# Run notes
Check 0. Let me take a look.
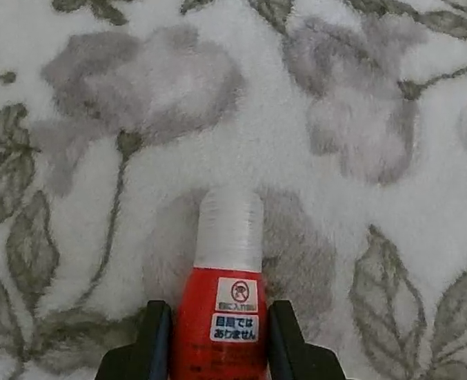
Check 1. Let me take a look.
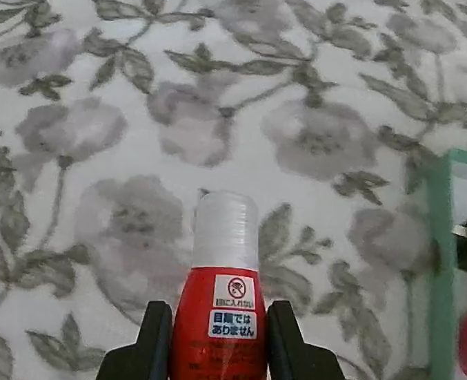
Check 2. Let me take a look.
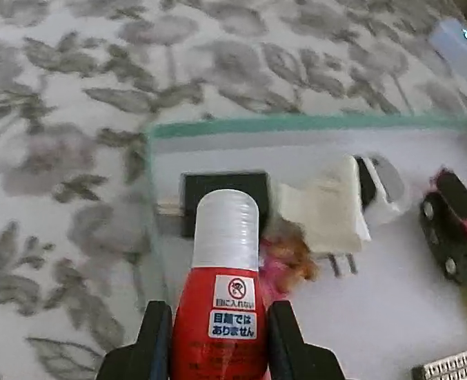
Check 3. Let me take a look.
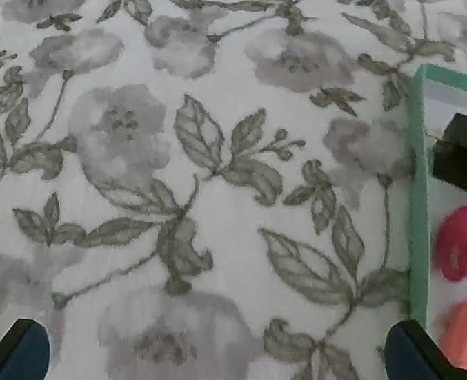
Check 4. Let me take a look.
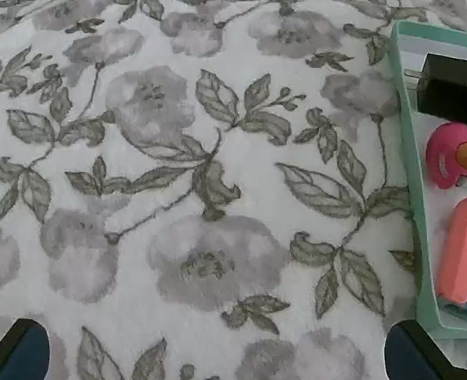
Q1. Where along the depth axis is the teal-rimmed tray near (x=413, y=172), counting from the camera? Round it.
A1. 24 cm

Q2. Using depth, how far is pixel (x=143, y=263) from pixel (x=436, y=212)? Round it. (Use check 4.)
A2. 18 cm

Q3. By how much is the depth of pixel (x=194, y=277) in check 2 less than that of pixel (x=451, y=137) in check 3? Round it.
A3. 11 cm

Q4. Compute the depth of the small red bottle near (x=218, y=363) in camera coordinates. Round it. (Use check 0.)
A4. 10 cm

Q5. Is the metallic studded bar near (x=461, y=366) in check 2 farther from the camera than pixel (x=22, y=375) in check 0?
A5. yes

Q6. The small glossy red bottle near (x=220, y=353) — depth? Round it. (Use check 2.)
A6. 10 cm

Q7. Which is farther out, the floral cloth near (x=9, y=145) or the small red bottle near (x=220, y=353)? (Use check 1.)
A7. the floral cloth

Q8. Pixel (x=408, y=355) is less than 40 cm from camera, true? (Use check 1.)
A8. yes

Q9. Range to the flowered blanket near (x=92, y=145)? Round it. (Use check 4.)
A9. 28 cm

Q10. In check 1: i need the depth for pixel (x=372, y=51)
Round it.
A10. 31 cm

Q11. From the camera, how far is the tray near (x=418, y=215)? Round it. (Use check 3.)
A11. 22 cm

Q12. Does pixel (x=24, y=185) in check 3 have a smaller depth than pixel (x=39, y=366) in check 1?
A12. no

